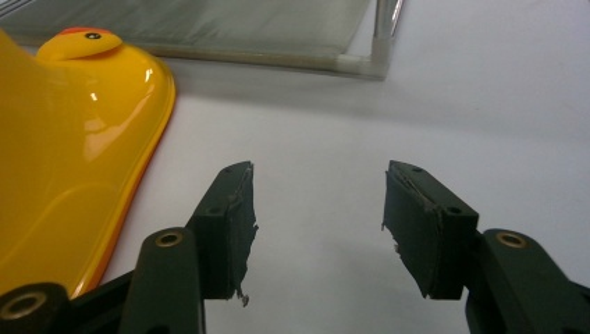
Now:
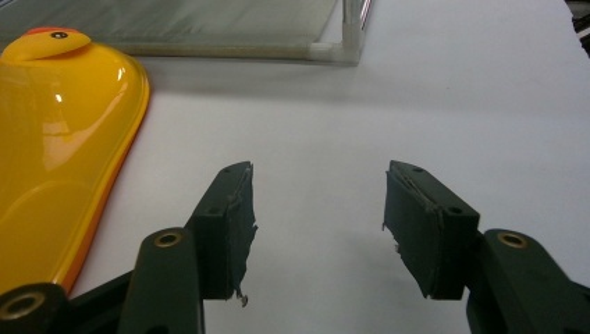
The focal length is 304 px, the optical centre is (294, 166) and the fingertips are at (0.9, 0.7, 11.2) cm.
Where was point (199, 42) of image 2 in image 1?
[226, 47]
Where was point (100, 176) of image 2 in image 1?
[127, 178]
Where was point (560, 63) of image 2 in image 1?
out of view
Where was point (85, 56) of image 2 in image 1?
[116, 57]
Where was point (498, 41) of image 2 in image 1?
[531, 62]
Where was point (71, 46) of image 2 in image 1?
[104, 47]
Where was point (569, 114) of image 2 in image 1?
out of view
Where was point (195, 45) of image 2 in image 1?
[222, 50]
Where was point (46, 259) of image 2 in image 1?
[74, 258]
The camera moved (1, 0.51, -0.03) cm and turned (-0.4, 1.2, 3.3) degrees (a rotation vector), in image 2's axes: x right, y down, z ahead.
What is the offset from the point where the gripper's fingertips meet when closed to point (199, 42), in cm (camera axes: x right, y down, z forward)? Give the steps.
Match in image 1: (226, 47)
Lens distortion: small
Without the rotation = (226, 47) rotated by (0.4, -1.2, -3.3) degrees = (212, 48)
Shift in x = 212 − 199 = 13 px
Pixels from centre = 212 − 294 = -82 px
Depth = (focal length × move right − pixels from centre × move ahead) / shift = (304 × 1 − (-82) × (-0.03)) / 13 = (304 − 2.46) / 13 = 301.54 / 13 = 23.2 cm
Right of the camera = (x − centre x) × depth / focal length = (199 − 294) × 23.2 / 304 = -7.2 cm
Down from the camera = (y − centre y) × depth / focal length = (42 − 166) × 23.2 / 304 = -9.5 cm
Offset = (right, down, depth) − fingertips = (-7.2, -9.5, 23.2) − (0.9, 0.7, 11.2) = (-8.1, -10.2, 12.0) cm
Would closing now pinch that exact spot? no
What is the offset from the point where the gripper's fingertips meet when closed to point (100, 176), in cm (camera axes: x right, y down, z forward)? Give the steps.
Match in image 1: (127, 178)
Lens distortion: small
Without the rotation = (127, 178) rotated by (0.4, -1.2, -3.3) degrees = (120, 186)
Shift in x = 120 − 100 = 20 px
Pixels from centre = 120 − 294 = -174 px
Depth = (focal length × move right − pixels from centre × move ahead) / shift = (304 × 1 − (-174) × (-0.03)) / 20 = (304 − 5.22) / 20 = 298.78 / 20 = 14.9 cm
Right of the camera = (x − centre x) × depth / focal length = (100 − 294) × 14.9 / 304 = -9.5 cm
Down from the camera = (y − centre y) × depth / focal length = (176 − 166) × 14.9 / 304 = 0.5 cm
Offset = (right, down, depth) − fingertips = (-9.5, 0.5, 14.9) − (0.9, 0.7, 11.2) = (-10.4, -0.2, 3.7) cm
Would closing now pinch that exact spot? no
